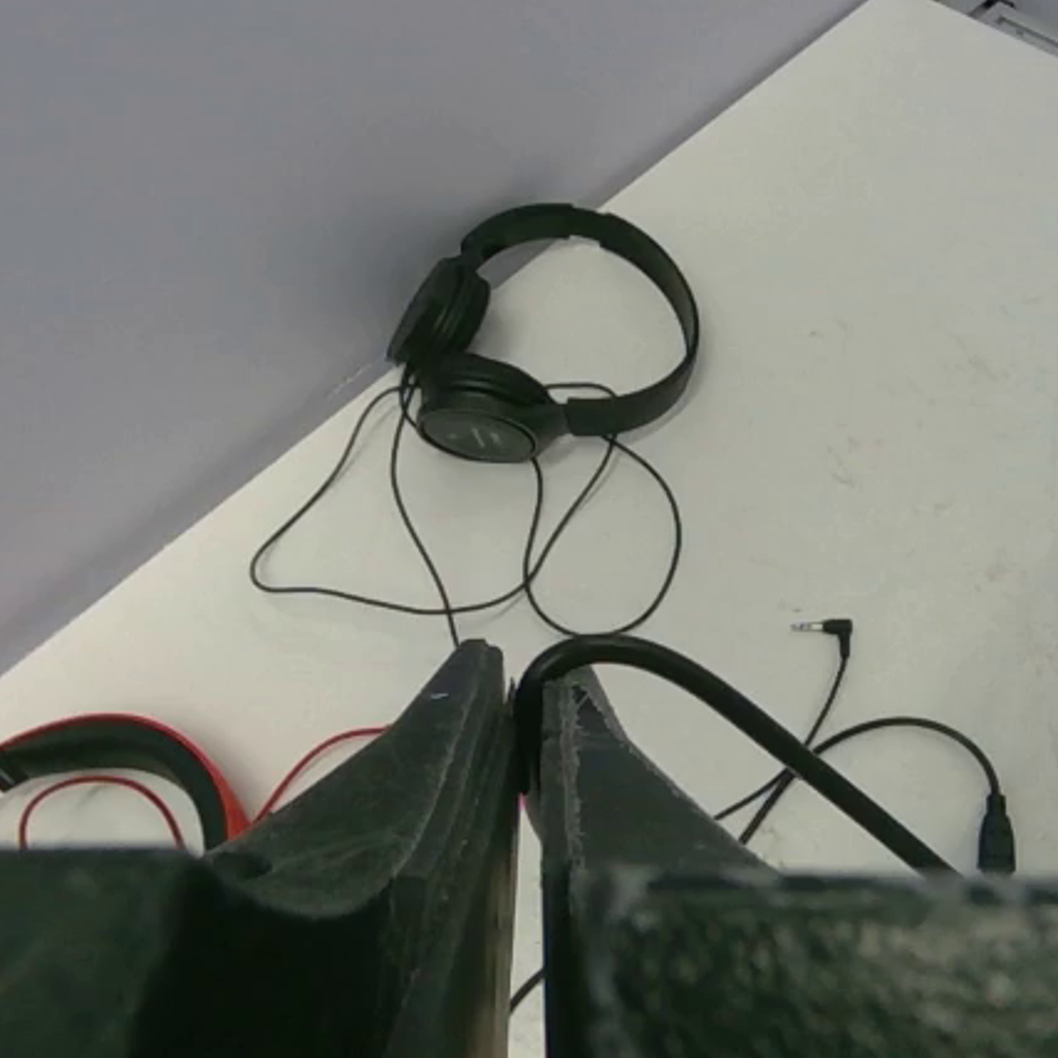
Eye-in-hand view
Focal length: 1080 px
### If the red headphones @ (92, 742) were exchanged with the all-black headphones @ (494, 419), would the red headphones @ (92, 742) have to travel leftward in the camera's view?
no

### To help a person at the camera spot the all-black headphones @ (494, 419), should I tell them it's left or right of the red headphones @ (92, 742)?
right

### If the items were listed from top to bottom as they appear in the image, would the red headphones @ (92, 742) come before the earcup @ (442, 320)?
no

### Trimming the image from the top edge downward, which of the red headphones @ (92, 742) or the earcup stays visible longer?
the red headphones

